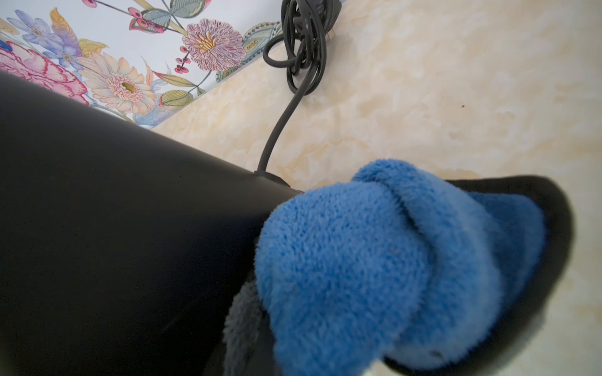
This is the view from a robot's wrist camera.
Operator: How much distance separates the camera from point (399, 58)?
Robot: 190 millimetres from the camera.
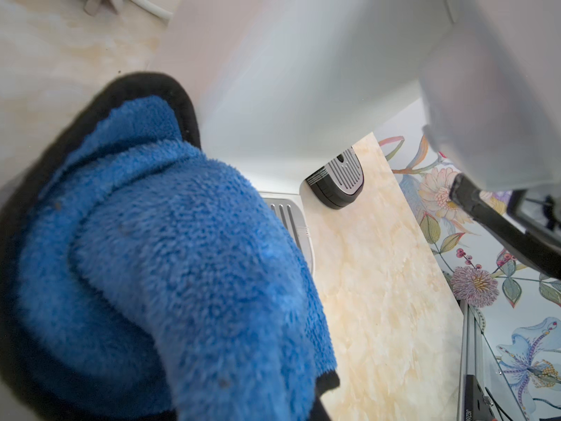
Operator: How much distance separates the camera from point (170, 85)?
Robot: 76 millimetres from the camera.
